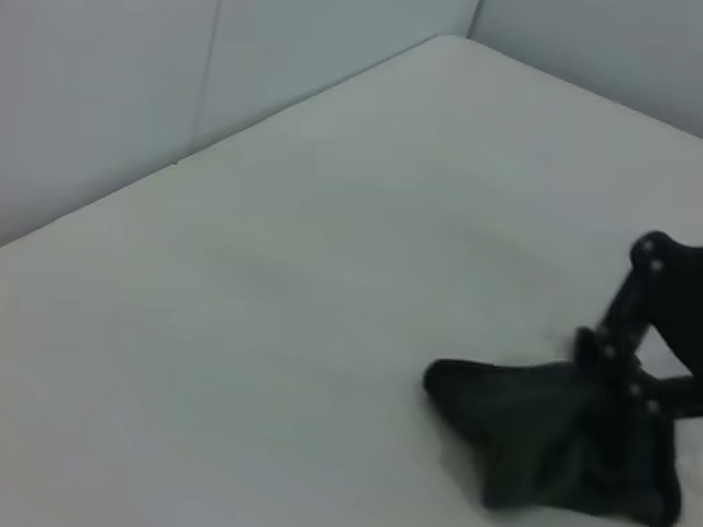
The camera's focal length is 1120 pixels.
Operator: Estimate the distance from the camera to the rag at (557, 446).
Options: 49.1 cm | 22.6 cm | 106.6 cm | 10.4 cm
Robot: 49.1 cm
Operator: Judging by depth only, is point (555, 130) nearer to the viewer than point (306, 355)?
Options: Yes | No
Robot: No
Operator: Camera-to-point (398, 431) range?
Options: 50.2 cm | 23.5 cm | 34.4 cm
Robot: 50.2 cm
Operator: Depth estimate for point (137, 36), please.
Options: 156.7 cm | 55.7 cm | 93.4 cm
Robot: 55.7 cm
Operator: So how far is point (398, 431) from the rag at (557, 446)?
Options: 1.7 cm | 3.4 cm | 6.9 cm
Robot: 6.9 cm
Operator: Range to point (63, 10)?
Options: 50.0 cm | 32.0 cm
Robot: 50.0 cm
